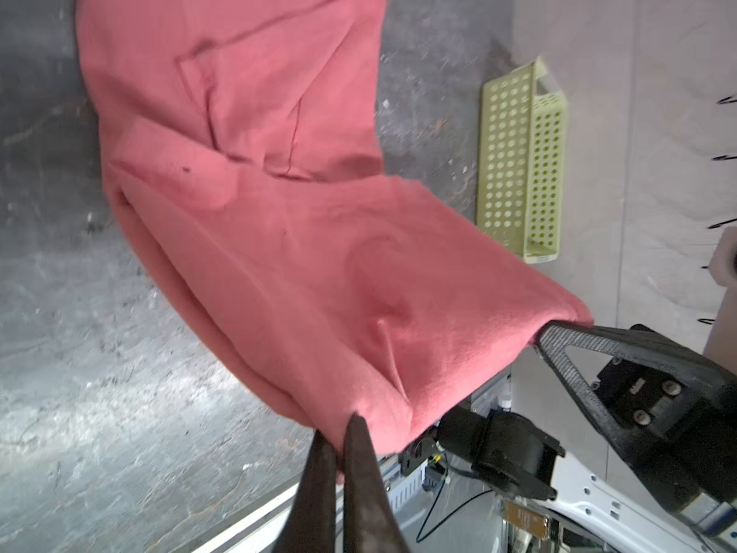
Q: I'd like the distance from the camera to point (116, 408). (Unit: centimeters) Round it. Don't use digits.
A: nineteen centimetres
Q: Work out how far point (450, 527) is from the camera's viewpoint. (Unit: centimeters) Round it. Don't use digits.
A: fifty-six centimetres
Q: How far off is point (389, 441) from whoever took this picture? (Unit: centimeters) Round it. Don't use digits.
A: eleven centimetres
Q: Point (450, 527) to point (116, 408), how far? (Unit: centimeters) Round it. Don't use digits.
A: fifty-eight centimetres
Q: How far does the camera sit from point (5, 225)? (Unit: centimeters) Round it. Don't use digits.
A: fifteen centimetres
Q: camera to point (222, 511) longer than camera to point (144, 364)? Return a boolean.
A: true
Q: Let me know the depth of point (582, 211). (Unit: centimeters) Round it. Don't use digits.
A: sixty-three centimetres
